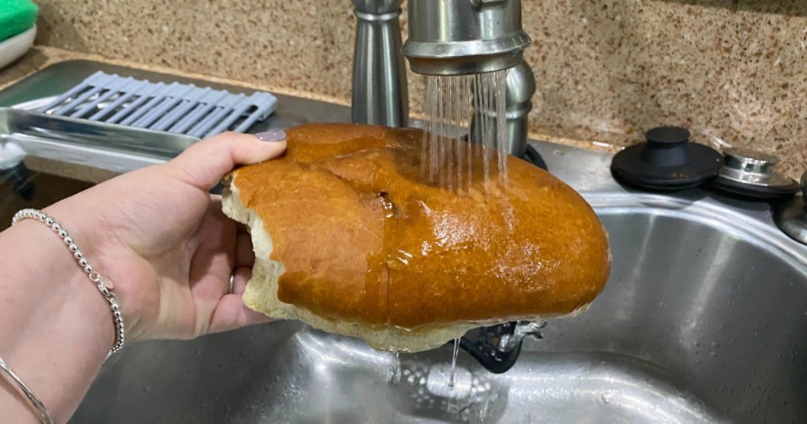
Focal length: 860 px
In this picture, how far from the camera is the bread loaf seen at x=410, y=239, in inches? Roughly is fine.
19 inches

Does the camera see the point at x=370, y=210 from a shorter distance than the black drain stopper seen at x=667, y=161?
Yes

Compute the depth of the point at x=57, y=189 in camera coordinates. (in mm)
683 millimeters

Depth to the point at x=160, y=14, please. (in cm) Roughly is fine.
79 centimeters

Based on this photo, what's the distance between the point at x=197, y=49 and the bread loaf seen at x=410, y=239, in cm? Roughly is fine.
41 centimeters

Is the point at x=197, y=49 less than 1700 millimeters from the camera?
Yes

